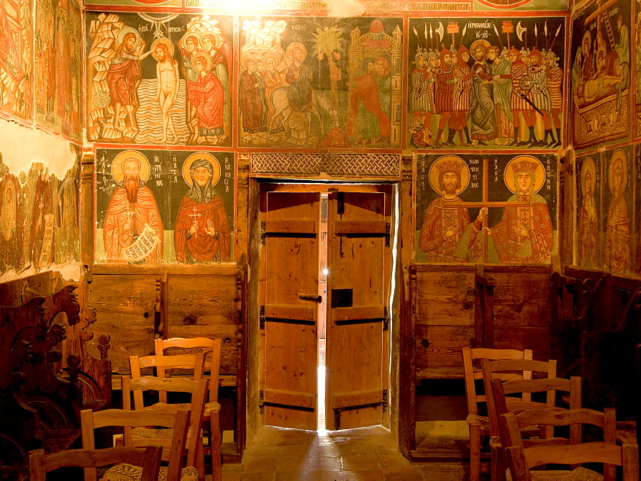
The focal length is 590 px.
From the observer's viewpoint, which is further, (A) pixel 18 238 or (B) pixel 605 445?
(A) pixel 18 238

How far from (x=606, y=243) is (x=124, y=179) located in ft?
13.3

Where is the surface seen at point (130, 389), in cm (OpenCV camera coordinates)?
(-115, 90, 359)

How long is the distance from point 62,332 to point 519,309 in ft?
12.4

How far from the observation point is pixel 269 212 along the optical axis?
5581mm

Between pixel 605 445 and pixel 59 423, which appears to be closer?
pixel 605 445

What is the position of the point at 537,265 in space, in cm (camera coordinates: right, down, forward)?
(193, 22, 525)

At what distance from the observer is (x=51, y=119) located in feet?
14.6

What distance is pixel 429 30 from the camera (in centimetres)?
520

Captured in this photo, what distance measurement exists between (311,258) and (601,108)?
9.13 feet

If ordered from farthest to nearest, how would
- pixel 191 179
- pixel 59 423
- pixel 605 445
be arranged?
pixel 191 179 → pixel 59 423 → pixel 605 445

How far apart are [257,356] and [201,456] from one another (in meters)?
1.80

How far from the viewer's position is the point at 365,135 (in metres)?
5.28

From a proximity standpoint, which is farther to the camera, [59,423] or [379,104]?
[379,104]

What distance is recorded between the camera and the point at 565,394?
4.60 meters

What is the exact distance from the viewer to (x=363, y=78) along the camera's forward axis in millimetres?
5253

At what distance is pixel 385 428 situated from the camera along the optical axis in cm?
572

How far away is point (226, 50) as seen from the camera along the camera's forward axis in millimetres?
5175

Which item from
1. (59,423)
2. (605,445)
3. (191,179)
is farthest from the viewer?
(191,179)

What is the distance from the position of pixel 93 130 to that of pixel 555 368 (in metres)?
4.15

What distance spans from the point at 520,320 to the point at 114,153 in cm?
388

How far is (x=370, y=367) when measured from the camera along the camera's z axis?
18.7ft

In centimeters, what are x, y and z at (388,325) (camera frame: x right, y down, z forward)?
(66, 82, 569)
